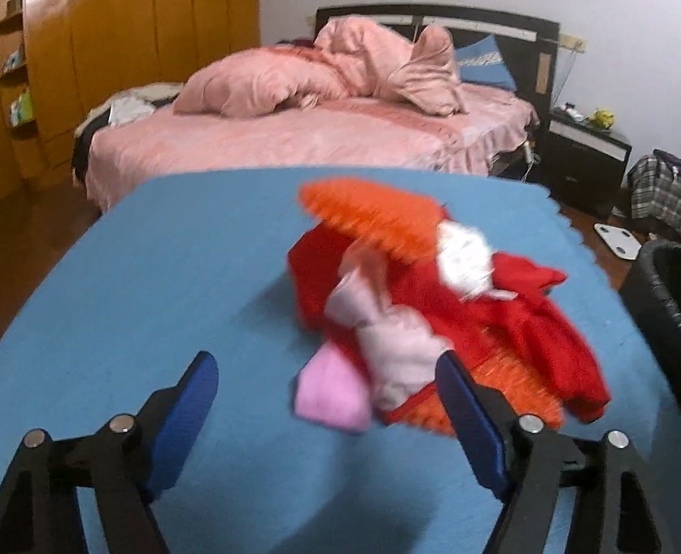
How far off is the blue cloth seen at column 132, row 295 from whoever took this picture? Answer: 242 mm
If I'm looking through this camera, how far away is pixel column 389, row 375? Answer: 154 mm
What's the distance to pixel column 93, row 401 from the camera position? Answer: 162 mm
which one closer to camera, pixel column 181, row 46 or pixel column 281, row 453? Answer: pixel column 281, row 453
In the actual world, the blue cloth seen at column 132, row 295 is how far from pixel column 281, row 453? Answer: 184 mm
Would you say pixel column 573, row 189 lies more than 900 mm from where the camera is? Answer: yes
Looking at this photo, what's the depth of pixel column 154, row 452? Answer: 60 mm
